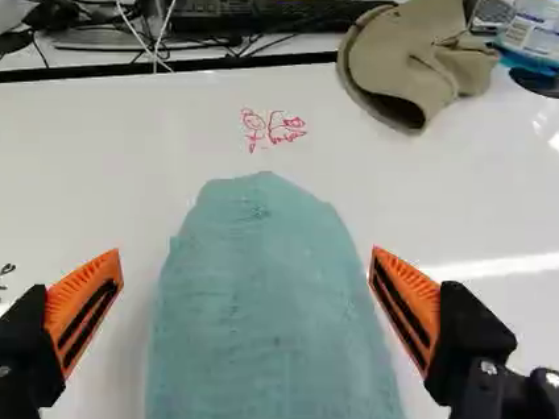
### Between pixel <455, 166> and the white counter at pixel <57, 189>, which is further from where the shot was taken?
pixel <455, 166>

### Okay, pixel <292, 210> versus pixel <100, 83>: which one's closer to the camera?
pixel <292, 210>

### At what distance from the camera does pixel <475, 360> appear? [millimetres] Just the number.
119

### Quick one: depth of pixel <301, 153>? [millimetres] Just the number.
352

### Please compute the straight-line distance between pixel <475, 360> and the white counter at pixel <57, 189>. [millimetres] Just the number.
336

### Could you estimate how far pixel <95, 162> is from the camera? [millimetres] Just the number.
310

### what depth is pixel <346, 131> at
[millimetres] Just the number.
384

